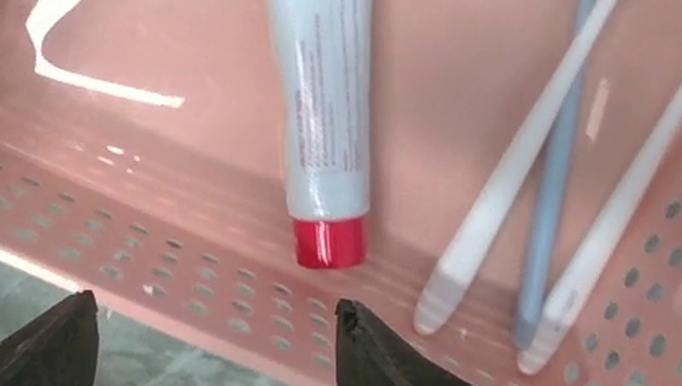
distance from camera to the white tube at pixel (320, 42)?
The depth is 10.1 inches.
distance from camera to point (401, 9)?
The depth is 11.0 inches.
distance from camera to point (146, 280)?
The depth is 9.0 inches.
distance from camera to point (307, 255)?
The depth is 10.5 inches.
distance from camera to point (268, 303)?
The depth is 10.1 inches.
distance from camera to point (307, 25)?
The depth is 10.1 inches.
